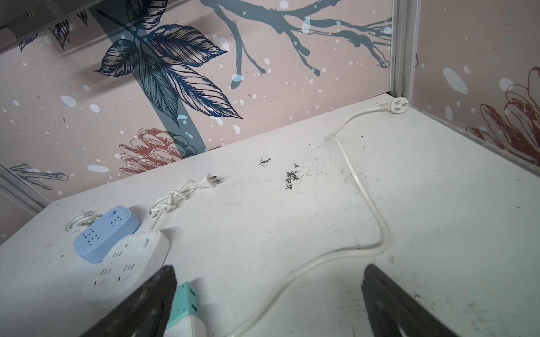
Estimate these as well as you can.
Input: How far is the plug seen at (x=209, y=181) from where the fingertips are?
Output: 32.6 cm
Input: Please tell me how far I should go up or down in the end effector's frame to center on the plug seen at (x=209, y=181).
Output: 11.9 cm down
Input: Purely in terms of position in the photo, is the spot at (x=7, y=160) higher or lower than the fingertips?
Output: higher
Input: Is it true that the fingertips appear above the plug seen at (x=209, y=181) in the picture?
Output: no
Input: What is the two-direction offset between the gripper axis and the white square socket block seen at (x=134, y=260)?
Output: 19.5 cm left, 15.3 cm down
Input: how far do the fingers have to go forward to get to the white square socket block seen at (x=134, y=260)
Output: 12.9 cm
